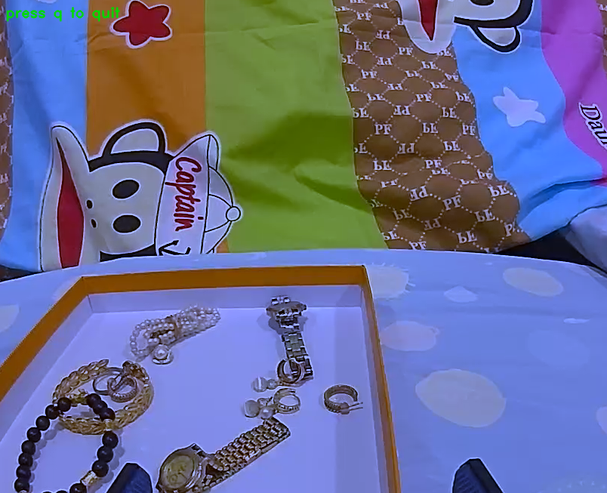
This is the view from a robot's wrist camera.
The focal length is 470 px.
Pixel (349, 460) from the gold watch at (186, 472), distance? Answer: ~2.8 inches.
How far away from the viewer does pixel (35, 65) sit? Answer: ~17.0 inches.
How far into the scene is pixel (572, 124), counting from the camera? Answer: ~20.0 inches.
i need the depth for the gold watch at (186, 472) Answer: ~6.8 inches.
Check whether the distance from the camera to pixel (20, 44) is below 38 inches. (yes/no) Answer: Yes.
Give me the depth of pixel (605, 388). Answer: ~8.8 inches.
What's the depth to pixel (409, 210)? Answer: ~17.9 inches.
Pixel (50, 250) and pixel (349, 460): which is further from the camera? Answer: Pixel (50, 250).
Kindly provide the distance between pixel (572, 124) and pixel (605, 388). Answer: ~15.9 inches.
